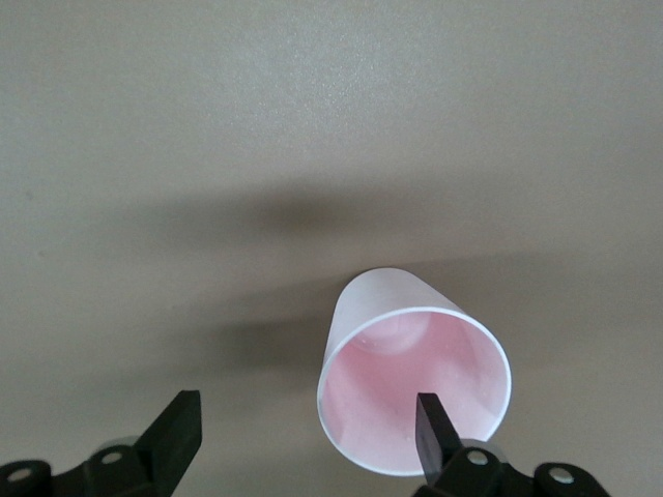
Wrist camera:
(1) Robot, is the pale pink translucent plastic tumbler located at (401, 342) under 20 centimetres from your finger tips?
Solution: Yes.
